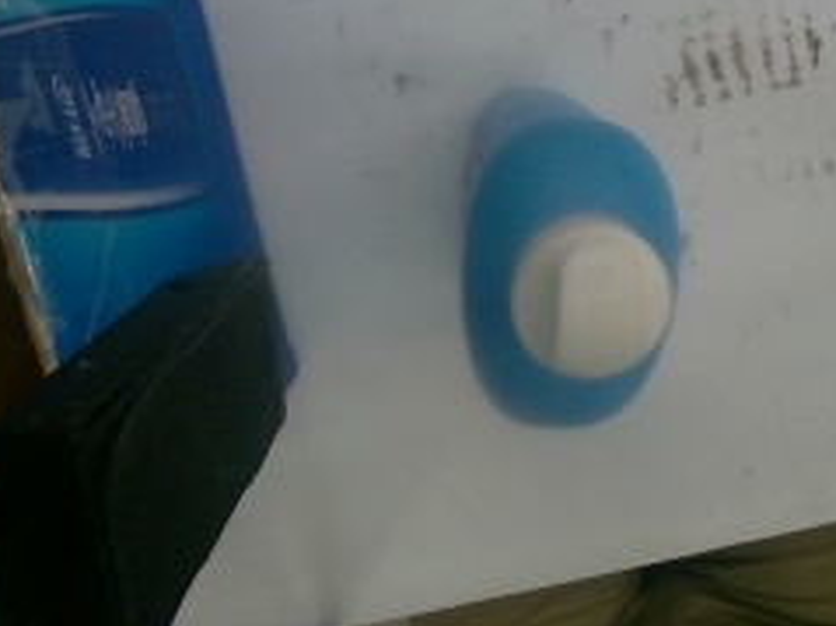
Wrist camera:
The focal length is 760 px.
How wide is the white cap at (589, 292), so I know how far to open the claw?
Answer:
Roughly 3.1 cm.
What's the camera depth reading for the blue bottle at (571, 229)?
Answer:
Roughly 15.3 cm.
